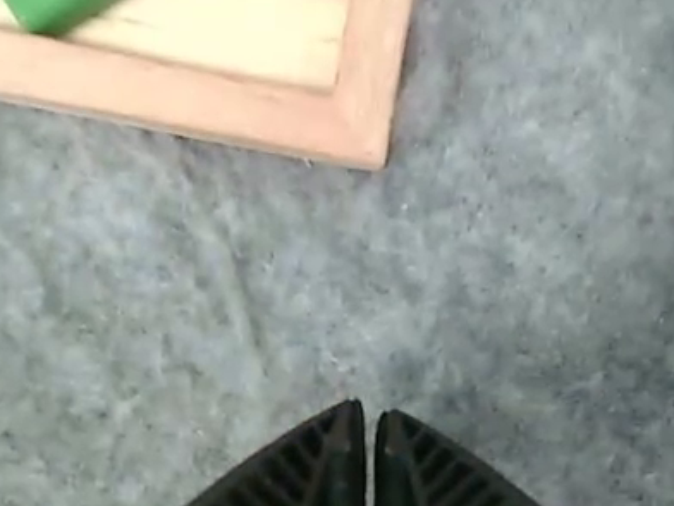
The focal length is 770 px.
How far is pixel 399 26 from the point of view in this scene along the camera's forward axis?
0.14 m

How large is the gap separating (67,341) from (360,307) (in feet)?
0.17

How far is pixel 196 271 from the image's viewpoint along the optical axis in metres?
0.14

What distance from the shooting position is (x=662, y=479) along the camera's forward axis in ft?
0.47

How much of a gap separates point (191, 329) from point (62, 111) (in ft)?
0.14

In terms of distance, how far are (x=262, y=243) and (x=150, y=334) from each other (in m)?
0.03

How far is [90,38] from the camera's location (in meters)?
0.14

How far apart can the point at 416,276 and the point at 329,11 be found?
0.164 feet

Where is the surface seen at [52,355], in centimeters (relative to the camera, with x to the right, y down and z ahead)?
(-5.0, 1.8, 14.4)

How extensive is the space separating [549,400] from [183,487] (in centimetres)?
7.0

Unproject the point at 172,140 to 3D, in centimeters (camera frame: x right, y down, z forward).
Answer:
(-2.9, -2.0, 14.4)

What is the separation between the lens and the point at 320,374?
0.14 metres

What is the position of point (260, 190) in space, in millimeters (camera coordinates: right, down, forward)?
(-14, -11, 144)

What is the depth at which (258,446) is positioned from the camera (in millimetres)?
143

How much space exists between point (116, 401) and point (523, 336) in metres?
0.07

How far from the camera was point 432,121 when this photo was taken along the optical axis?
5.69 inches

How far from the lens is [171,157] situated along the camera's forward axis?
144mm

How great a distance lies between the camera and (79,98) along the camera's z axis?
0.14 metres
